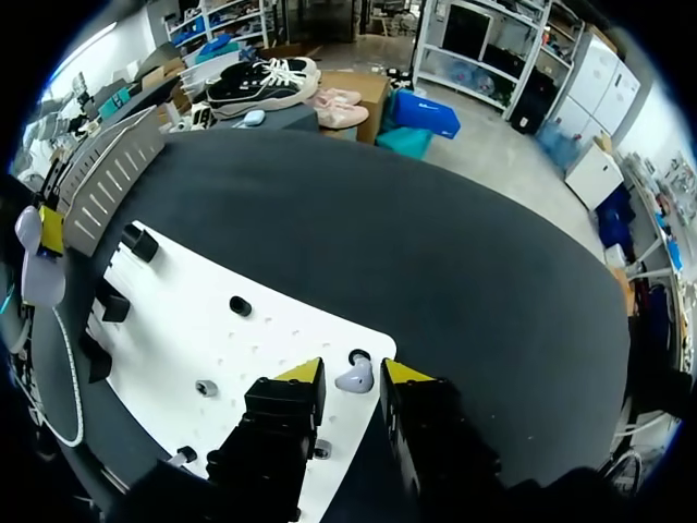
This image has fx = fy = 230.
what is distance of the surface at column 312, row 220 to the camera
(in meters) about 0.175 m
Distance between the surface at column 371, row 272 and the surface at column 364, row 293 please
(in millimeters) about 16 mm
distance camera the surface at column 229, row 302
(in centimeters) about 13.9 cm
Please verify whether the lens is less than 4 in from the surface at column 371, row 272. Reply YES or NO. NO
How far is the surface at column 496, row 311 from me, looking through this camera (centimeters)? about 15.1 cm
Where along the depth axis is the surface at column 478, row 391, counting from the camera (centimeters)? about 12.7 cm
